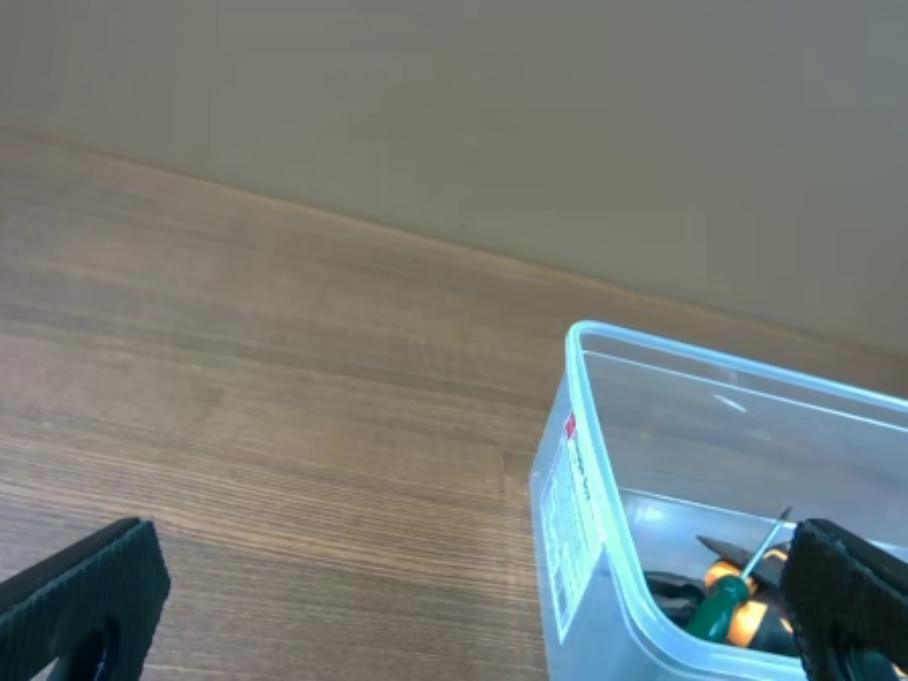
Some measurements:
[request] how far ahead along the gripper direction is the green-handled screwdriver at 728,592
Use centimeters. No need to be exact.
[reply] 15
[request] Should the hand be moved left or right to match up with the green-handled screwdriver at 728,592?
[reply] right
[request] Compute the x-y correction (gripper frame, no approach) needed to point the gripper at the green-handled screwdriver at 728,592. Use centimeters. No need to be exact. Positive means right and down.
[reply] 12, 18
